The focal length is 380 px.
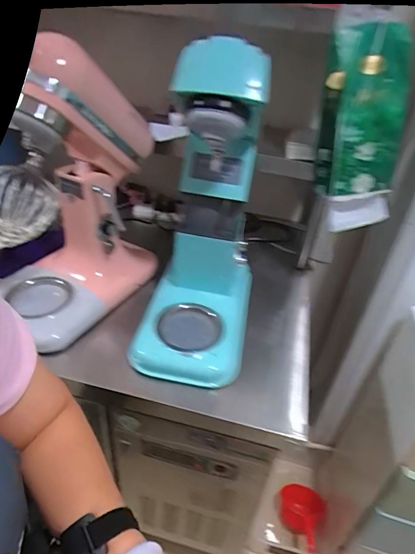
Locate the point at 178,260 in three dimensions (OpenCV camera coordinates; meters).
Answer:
(-0.066, -0.039, 0.861)

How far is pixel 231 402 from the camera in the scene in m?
0.720

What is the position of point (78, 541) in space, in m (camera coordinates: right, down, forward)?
(-0.106, 0.216, 0.309)

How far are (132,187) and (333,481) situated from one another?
58.99 inches

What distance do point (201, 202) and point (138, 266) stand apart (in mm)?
249

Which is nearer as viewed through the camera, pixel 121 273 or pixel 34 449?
pixel 34 449

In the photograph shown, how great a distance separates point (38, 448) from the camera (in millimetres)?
336

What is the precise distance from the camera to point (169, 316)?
2.565ft

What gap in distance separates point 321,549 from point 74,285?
108.9 cm

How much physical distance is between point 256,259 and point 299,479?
910 millimetres

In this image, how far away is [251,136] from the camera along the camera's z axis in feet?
2.352

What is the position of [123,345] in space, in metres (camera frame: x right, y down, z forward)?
(-0.178, 0.144, 0.796)

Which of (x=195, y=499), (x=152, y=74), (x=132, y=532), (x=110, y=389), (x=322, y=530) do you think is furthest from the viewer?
(x=322, y=530)

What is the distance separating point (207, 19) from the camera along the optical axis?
627 mm

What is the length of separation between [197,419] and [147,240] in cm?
71.4

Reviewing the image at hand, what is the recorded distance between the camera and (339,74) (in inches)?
29.83

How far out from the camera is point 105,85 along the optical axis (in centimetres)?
75.7

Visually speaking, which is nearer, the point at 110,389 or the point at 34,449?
the point at 34,449

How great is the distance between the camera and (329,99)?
77.2 centimetres

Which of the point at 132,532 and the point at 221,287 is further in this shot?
the point at 221,287

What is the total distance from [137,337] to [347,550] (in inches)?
32.34

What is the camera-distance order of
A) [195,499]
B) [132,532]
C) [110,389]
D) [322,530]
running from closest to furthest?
1. [132,532]
2. [110,389]
3. [195,499]
4. [322,530]

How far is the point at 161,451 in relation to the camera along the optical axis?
0.770m
